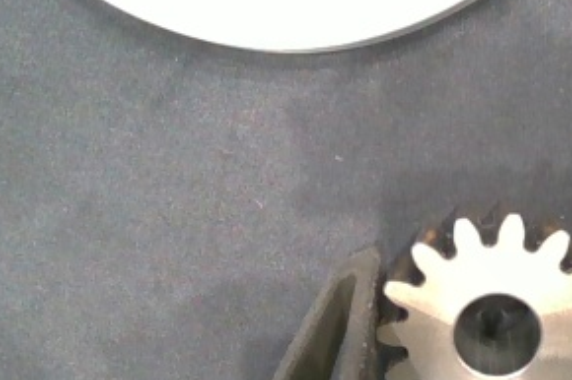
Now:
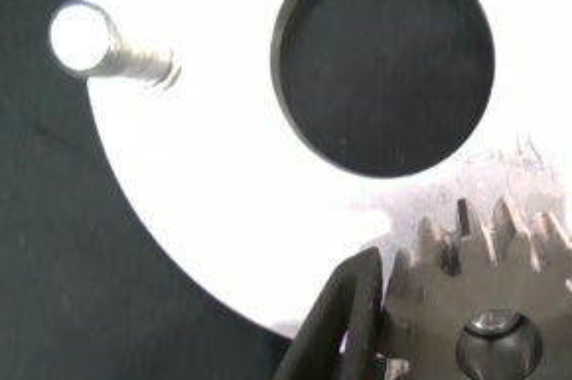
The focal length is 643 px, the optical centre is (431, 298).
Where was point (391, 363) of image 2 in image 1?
on the gripper
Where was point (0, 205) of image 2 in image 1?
out of view
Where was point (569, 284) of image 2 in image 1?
moved
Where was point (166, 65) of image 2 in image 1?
out of view
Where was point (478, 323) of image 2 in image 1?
moved
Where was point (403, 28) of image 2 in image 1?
out of view
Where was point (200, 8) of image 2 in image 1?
out of view
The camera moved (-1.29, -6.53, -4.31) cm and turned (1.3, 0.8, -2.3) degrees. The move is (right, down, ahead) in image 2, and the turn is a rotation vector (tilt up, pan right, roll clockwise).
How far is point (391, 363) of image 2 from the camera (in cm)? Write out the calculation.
Match in image 1: it moves with the camera, so can't triangulate
Depth by eye ≈ 11.7 cm
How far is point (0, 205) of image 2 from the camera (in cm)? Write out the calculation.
Match in image 1: out of view, so can't triangulate
Depth by eye ≈ 16.4 cm
